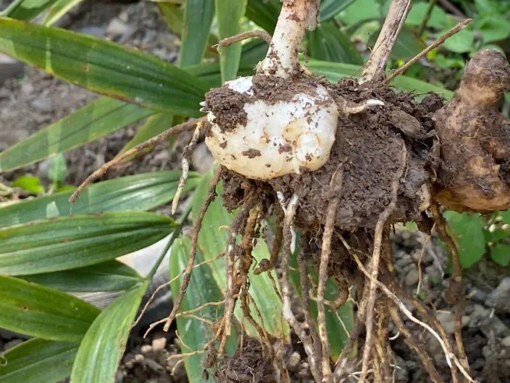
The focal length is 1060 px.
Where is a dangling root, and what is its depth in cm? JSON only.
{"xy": [288, 293], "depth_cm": 42.6}
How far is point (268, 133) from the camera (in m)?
0.416
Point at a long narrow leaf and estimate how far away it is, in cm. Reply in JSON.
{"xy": [98, 121], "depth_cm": 55.5}
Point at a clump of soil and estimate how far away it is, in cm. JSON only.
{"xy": [370, 159], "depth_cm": 42.6}
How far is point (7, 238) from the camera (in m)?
0.500
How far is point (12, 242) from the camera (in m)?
0.500
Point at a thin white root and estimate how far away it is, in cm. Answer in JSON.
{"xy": [187, 164], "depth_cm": 44.3}
